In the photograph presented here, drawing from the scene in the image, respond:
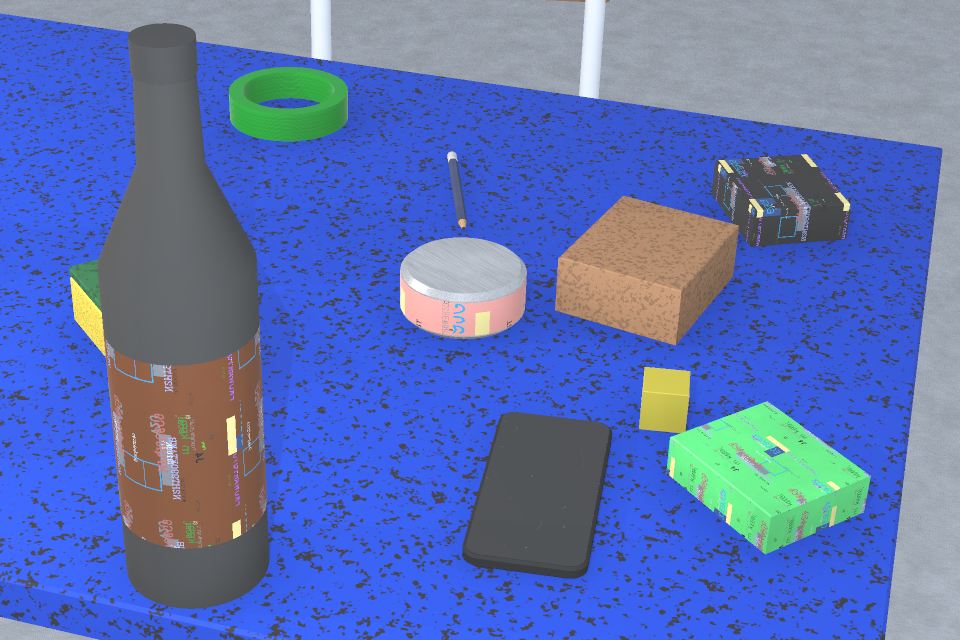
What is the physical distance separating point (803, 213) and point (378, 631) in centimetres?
52.2

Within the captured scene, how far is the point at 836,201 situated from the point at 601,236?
0.200m

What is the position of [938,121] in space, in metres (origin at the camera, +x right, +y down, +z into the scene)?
(1.015, -0.439, 3.721)

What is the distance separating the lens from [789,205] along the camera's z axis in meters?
1.228

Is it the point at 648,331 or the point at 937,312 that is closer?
the point at 648,331

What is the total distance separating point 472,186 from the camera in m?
1.306

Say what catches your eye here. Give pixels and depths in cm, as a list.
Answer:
- bottle [183, 350]: 79.3 cm
- block [664, 400]: 101.5 cm

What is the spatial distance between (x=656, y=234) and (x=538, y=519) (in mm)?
293

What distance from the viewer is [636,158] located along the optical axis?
53.48 inches

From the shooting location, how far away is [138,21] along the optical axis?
4082 mm

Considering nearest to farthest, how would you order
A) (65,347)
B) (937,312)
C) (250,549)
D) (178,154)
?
1. (178,154)
2. (250,549)
3. (65,347)
4. (937,312)

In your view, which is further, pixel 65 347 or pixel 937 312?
pixel 937 312

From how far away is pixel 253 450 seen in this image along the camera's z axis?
0.850 meters

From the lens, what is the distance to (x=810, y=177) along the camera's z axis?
1269 millimetres

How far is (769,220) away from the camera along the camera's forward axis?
1226 mm

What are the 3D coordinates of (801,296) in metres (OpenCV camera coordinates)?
(0.225, -0.016, 1.175)

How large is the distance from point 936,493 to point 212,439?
1908 millimetres

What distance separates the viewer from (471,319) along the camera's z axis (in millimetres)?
1100
